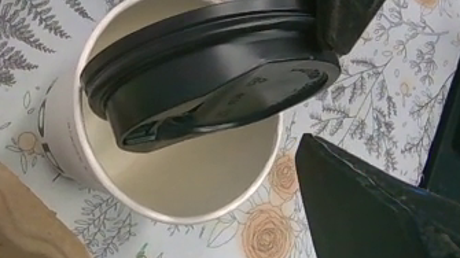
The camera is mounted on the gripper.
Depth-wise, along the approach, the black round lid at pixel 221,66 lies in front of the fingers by 1.4 centimeters.
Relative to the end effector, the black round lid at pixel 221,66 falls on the right.
